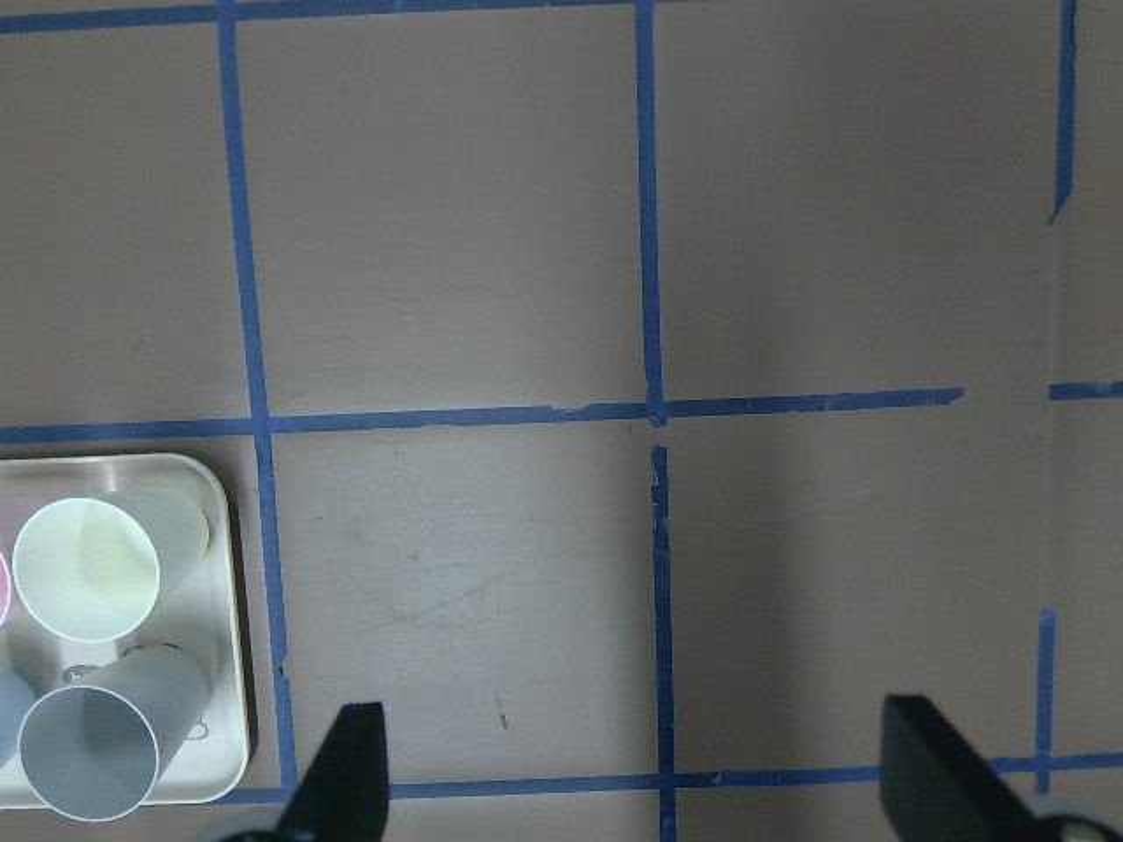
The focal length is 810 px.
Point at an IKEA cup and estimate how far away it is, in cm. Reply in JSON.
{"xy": [99, 737], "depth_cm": 45.7}
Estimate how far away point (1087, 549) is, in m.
0.503
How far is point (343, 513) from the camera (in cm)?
49.8
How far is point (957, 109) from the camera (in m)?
0.470
